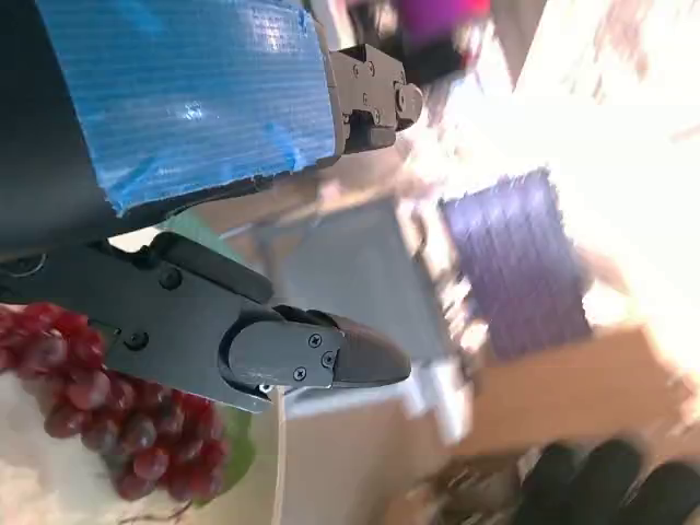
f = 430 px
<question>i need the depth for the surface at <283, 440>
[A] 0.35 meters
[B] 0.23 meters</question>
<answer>A</answer>
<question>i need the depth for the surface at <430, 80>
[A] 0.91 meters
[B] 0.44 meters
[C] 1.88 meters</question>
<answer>C</answer>
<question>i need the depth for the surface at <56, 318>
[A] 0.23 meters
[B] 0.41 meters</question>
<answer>A</answer>
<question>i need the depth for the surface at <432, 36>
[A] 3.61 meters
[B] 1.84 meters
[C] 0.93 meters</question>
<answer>B</answer>
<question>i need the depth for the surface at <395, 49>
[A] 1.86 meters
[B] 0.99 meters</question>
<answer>A</answer>
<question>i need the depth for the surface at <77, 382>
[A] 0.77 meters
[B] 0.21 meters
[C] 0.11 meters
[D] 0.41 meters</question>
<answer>B</answer>
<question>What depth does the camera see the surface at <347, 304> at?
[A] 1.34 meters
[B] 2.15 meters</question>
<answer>A</answer>
